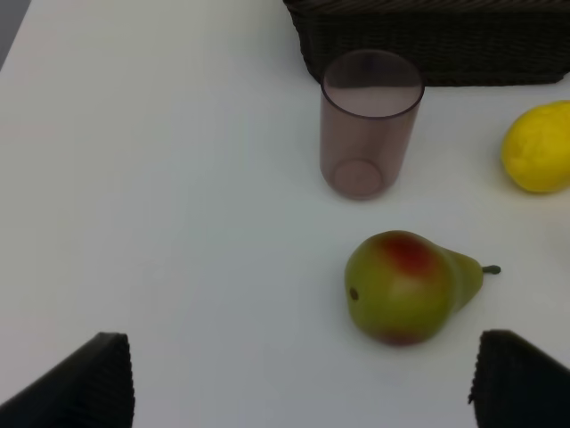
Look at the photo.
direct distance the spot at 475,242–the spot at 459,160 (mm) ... 69
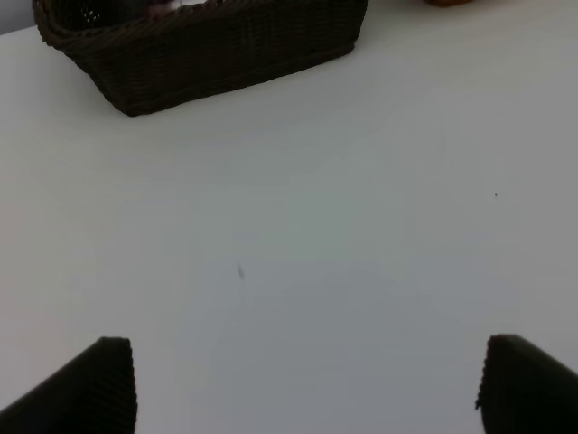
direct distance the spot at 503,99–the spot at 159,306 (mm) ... 351
